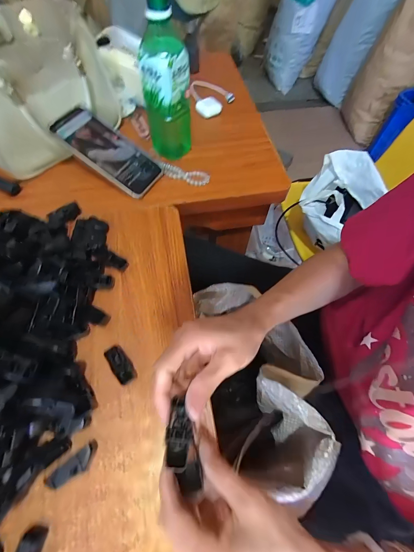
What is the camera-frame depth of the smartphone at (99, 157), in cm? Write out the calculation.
Opposite edges: (60, 117), (153, 185)
Physical size across the line of sight ≈ 18.7 cm
Apparent size = √((153 − 60)² + (185 − 117)²) = 115 px
Focal length ≈ 260 px
Depth = focal length × physical size / apparent size = 260 × 18.7 / 115 = 42.3 cm
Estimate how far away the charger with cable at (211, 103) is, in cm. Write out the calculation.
Opposite edges: (192, 81), (232, 102)
Physical size across the line of sight ≈ 9.6 cm
Apparent size = √((232 − 192)² + (102 − 81)²) = 45 px
Depth = focal length × physical size / apparent size = 260 × 9.6 / 45 = 55.5 cm
